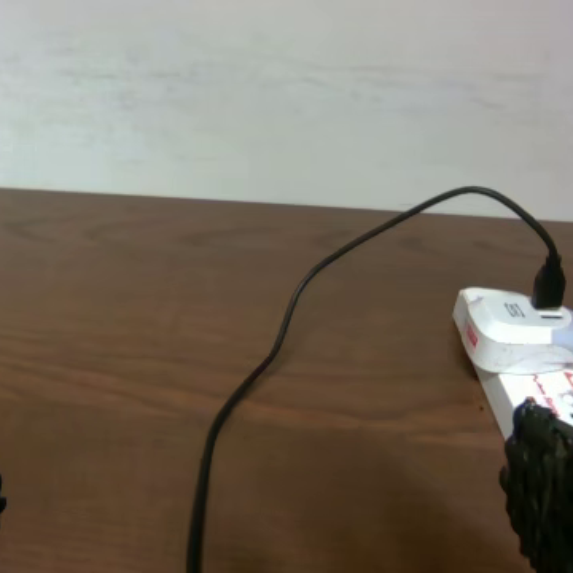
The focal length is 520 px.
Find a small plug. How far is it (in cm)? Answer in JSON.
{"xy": [549, 280], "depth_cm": 32.8}
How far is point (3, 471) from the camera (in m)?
0.289
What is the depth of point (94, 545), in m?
0.253
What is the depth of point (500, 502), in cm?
27.3
